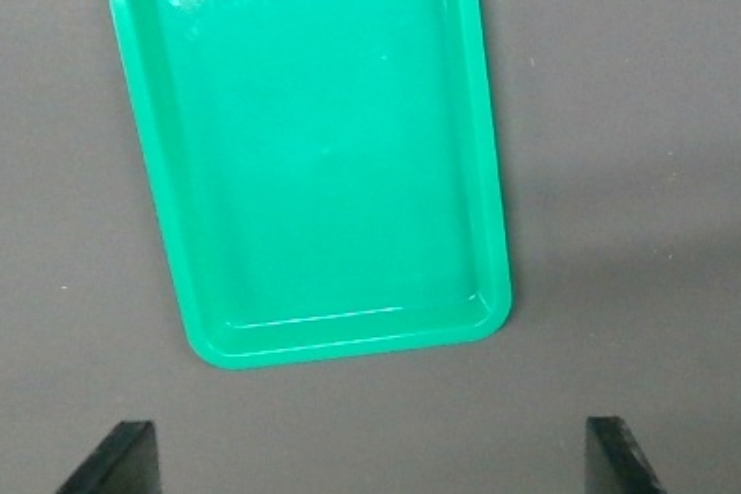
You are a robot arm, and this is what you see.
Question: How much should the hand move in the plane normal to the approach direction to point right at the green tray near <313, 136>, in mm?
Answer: 74 left and 68 up

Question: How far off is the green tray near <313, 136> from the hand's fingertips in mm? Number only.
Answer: 429

